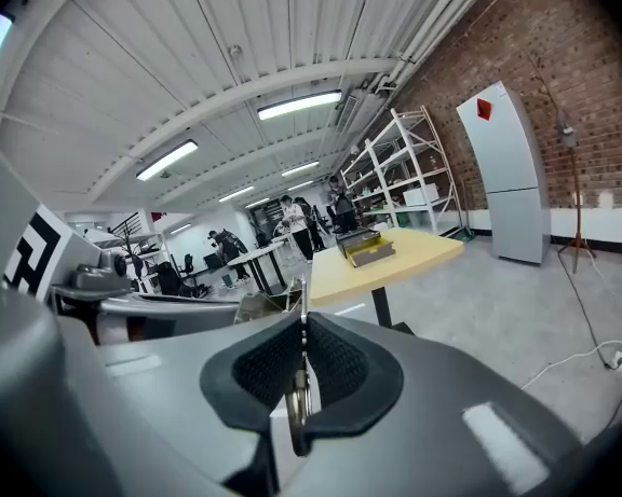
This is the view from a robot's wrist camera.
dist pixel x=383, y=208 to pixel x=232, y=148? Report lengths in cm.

493.7 centimeters

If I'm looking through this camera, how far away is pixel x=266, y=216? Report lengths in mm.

It's roughly 7561 millimeters from the lens.

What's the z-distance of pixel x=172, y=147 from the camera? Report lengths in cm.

That's 264.1 centimeters.

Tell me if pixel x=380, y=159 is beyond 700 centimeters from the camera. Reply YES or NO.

NO.

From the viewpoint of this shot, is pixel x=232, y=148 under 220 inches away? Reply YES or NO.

YES.

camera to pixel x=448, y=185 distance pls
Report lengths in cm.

The camera is 274.3 centimeters from pixel x=448, y=185.

